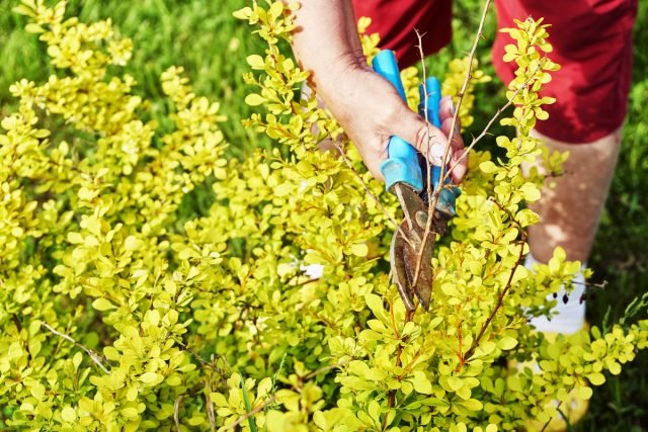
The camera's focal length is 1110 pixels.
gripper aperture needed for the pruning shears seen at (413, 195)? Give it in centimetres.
The breadth of the pruning shears seen at (413, 195) is about 5.1 centimetres.
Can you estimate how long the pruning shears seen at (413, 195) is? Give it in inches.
The length of the pruning shears seen at (413, 195) is about 7.5 inches.
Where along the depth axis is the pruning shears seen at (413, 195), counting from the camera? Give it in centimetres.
In camera coordinates, the pruning shears seen at (413, 195) has a depth of 81.8 centimetres.
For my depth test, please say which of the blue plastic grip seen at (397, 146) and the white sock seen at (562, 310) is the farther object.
Comparing the blue plastic grip seen at (397, 146) with the white sock seen at (562, 310), the object at greater depth is the white sock.
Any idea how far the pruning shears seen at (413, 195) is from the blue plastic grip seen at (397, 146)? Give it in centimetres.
The pruning shears seen at (413, 195) and the blue plastic grip seen at (397, 146) are 4.7 centimetres apart.
